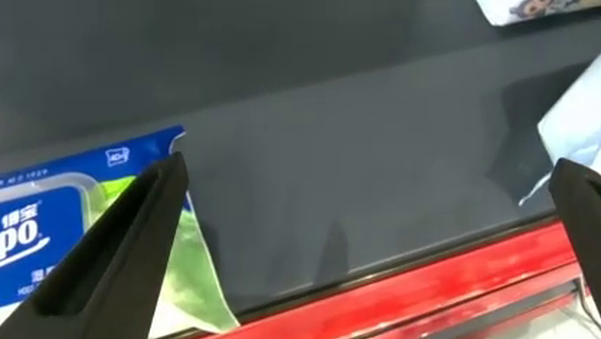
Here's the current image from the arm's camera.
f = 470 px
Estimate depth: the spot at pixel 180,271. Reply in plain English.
9.9 inches from the camera.

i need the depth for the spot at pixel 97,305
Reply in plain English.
Roughly 3.2 inches from the viewpoint.

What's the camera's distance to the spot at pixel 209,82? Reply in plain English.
Somewhere near 13.9 inches.

